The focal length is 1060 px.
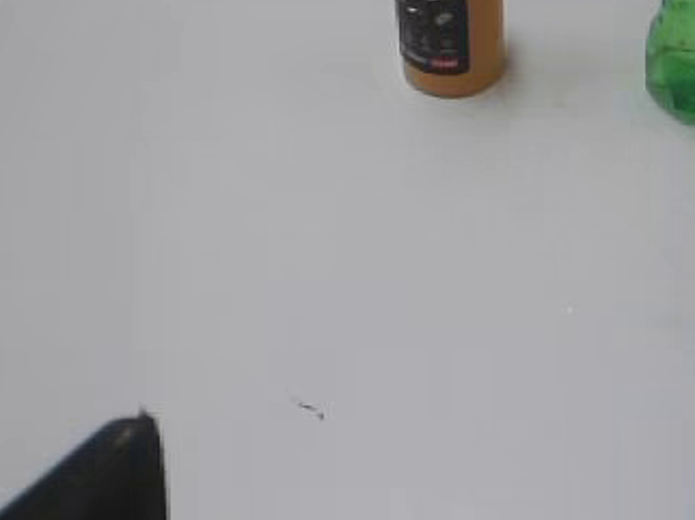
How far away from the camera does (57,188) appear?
501mm

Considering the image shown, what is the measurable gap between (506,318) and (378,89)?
15.9 cm

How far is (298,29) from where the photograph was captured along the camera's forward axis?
0.566 metres

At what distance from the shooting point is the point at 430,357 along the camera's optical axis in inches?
16.29

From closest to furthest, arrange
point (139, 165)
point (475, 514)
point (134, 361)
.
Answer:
point (475, 514) → point (134, 361) → point (139, 165)

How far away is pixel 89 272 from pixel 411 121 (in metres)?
0.165

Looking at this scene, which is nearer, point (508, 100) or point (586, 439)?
point (586, 439)

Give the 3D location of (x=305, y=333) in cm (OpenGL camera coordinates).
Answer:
(-1.7, -2.9, -42.9)

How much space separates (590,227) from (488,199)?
0.047 metres

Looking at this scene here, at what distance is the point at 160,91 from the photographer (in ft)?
1.778

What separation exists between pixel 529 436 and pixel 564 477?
0.067 ft

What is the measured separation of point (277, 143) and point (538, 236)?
5.40 inches

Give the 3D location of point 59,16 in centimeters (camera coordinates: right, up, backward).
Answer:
(-15.9, 13.5, -59.3)

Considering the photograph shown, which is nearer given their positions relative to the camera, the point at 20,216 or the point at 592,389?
the point at 592,389

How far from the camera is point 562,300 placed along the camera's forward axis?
1.394 feet

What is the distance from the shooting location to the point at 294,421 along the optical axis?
1.317 feet

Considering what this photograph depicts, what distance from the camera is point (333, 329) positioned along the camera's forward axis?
429 millimetres

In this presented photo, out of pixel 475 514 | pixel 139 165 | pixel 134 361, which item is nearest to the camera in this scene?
pixel 475 514

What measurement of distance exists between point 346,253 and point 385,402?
0.079 metres

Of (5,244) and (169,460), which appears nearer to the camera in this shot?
(169,460)

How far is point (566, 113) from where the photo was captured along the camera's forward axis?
1.643 feet

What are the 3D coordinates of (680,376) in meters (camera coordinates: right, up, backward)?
(0.125, -0.044, -0.393)

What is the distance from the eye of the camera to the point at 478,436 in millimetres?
387
